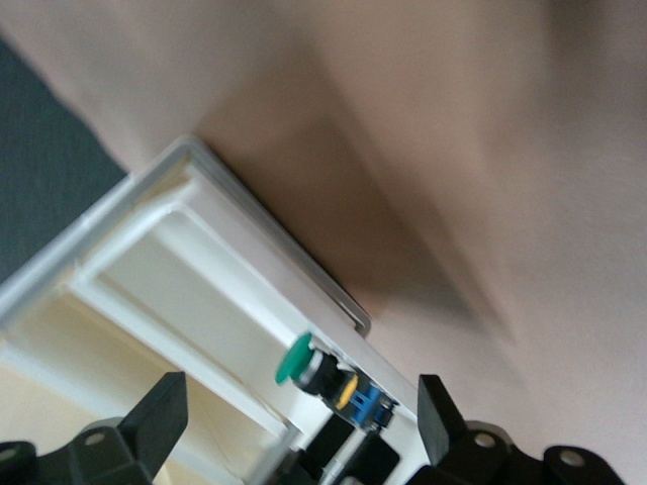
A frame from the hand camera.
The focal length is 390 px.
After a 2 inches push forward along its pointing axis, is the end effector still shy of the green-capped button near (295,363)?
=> yes
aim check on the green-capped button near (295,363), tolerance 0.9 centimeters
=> no
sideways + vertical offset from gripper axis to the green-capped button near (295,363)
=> left: 0.4 inches / down: 0.8 inches
